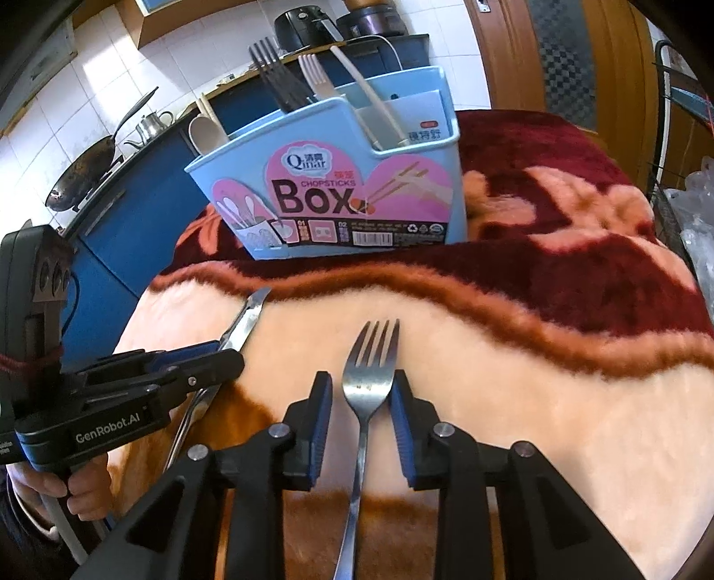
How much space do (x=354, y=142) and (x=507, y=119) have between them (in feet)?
0.995

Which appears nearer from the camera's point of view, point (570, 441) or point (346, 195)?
point (570, 441)

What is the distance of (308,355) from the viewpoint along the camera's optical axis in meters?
0.147

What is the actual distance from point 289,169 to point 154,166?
0.644 metres

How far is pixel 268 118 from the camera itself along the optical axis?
0.168 meters

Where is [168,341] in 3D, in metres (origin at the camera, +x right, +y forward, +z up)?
(-0.171, 0.205, -0.029)

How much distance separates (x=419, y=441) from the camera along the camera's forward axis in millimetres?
75

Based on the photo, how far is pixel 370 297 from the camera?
0.156 meters

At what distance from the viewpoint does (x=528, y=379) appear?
100 mm

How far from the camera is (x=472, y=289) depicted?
136mm

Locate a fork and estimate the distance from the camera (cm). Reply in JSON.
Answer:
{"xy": [370, 370], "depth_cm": 11.9}

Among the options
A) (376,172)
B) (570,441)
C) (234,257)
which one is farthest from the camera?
(234,257)

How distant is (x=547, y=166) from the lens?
178 millimetres

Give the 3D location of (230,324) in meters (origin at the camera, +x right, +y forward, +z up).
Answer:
(-0.093, 0.184, -0.011)

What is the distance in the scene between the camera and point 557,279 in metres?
0.119

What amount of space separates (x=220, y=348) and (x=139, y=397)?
3.32 inches

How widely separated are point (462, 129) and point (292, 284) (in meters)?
0.286

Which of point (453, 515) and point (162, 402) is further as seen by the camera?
point (162, 402)
